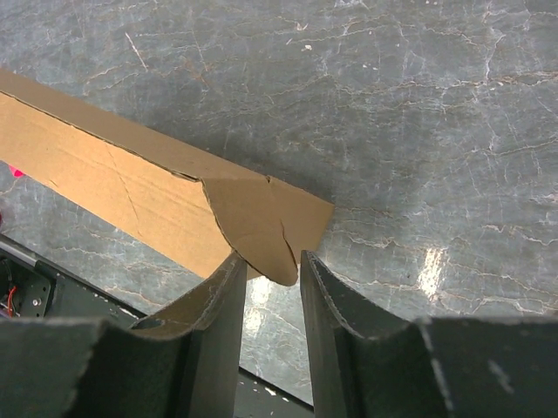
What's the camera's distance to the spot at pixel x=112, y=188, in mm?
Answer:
About 201 millimetres.
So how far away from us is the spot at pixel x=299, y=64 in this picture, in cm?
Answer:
About 35.8 centimetres.
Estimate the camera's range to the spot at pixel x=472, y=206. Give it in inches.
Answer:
About 11.8 inches.
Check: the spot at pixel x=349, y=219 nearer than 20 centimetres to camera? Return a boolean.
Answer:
False
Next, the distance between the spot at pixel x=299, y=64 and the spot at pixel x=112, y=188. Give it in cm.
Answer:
About 24.3 centimetres.
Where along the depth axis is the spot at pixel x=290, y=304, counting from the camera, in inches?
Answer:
About 14.0 inches.
